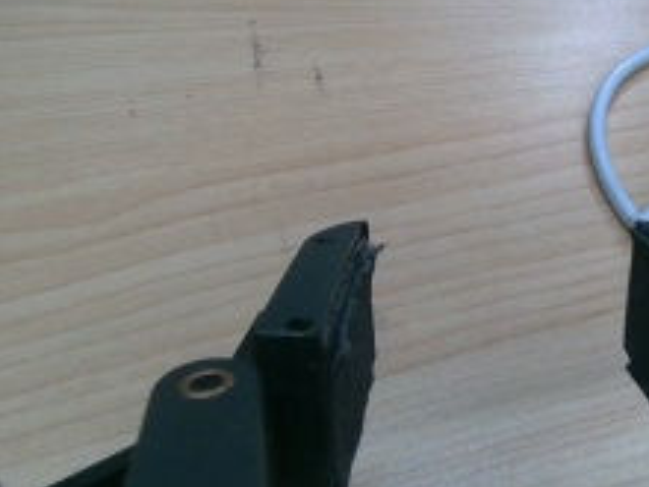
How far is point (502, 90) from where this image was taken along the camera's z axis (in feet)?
0.74

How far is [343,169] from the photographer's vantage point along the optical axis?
0.677 feet

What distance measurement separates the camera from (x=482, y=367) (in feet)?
0.53

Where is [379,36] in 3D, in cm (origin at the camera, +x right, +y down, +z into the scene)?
(2.2, -8.0, 24.6)

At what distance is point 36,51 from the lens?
0.820 feet

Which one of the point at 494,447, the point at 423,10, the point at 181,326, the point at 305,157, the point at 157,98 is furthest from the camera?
the point at 423,10

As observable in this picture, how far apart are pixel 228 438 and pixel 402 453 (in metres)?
0.10

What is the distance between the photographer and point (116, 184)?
209 millimetres

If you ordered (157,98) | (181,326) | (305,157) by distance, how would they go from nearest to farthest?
(181,326) < (305,157) < (157,98)

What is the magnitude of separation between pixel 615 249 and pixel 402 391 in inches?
3.08

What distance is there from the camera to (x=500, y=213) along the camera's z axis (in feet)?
0.63

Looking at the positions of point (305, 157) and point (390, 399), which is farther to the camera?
point (305, 157)

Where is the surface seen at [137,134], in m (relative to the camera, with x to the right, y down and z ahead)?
(-0.060, -0.036, 0.221)

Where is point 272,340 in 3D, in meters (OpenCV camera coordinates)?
(-0.005, 0.011, 0.075)

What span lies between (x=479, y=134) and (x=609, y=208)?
50mm

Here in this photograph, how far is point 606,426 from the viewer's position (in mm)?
150

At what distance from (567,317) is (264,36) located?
6.12 inches

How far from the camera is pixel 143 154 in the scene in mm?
216

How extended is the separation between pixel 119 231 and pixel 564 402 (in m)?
0.13

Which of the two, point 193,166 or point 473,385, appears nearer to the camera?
point 473,385

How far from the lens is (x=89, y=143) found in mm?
220

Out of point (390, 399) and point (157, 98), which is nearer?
point (390, 399)

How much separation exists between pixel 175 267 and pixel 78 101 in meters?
0.08
